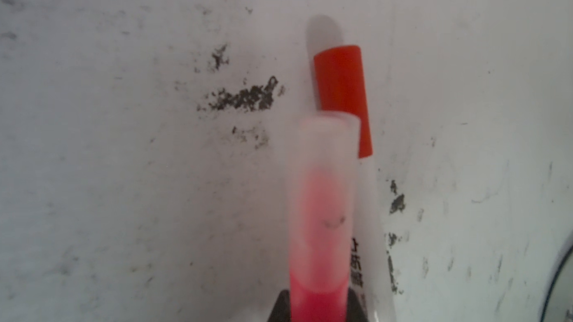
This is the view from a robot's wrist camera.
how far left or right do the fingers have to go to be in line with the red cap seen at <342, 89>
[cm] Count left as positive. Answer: -1.0
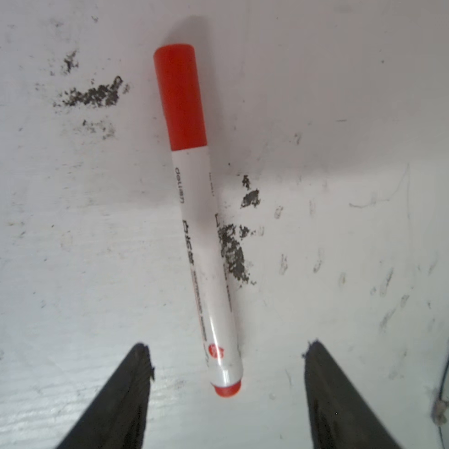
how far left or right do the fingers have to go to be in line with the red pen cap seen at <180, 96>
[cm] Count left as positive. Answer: 1.8
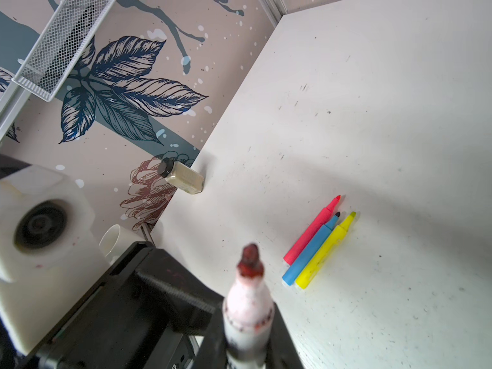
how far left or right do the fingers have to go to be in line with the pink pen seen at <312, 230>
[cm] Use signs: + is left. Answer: -9.8
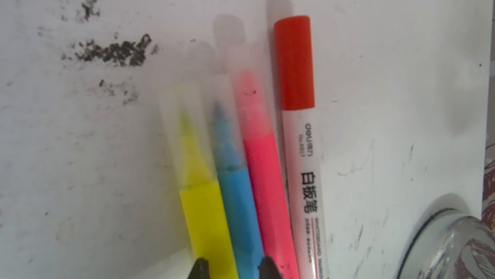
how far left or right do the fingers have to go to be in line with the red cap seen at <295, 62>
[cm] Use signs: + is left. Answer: -2.8
